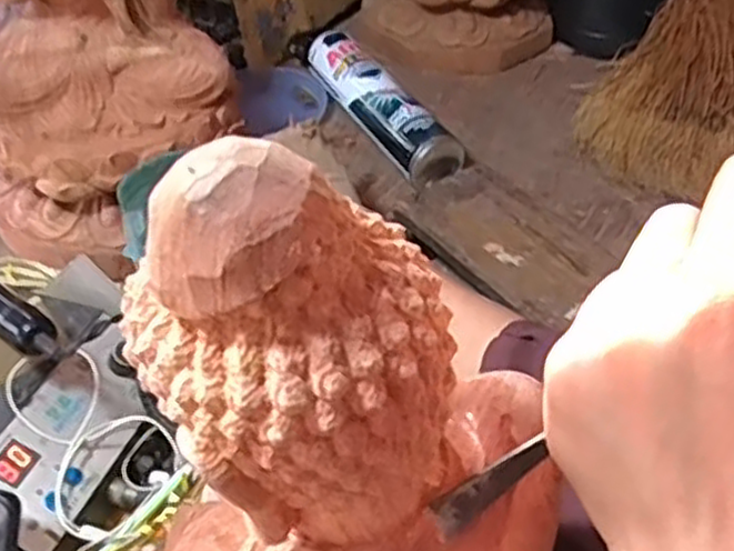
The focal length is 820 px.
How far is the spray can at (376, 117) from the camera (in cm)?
85.8
